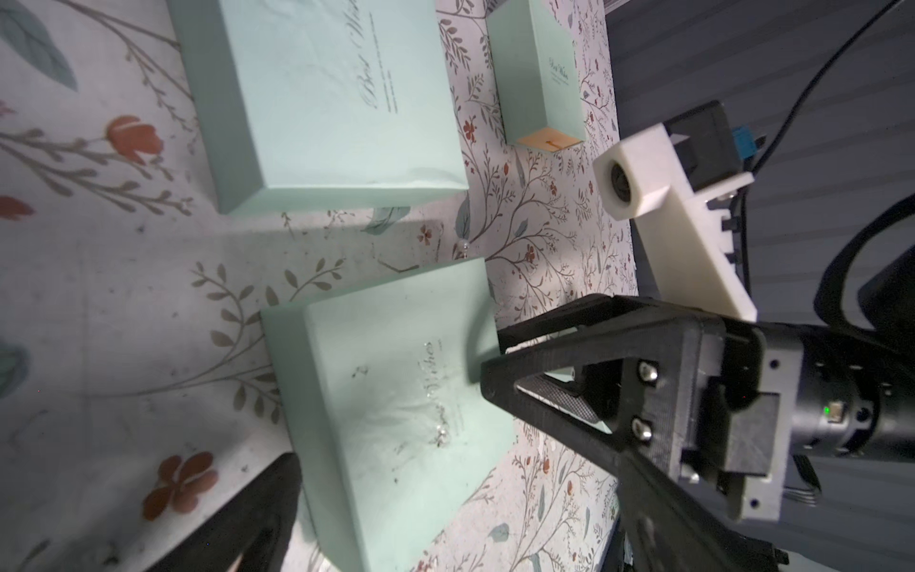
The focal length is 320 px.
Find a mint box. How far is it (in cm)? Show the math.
Position in the image: (379, 352)
Opposite edges: (371, 285), (434, 538)
Apparent size = √((434 − 371)² + (538 − 285)²) = 261 px
Real size ≈ 9.1 cm
Distance from the camera = focal length × real size ÷ apparent size = 320 × 9.1 ÷ 261 = 11.2 cm
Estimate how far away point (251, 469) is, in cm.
10.7
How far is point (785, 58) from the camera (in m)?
0.470
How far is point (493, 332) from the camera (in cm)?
16.0
